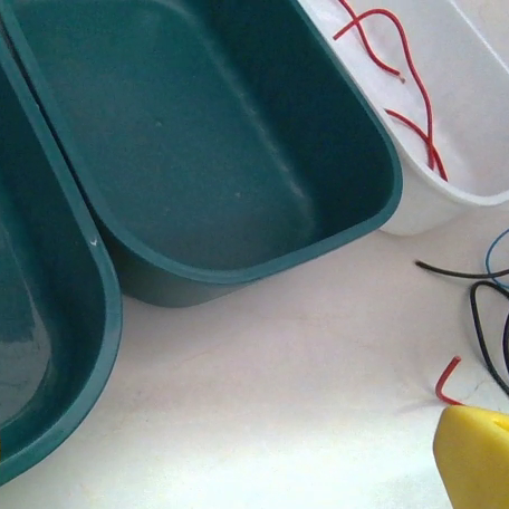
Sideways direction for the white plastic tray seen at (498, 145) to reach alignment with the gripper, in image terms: left.
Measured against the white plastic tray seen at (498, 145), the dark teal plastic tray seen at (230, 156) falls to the left in the image.
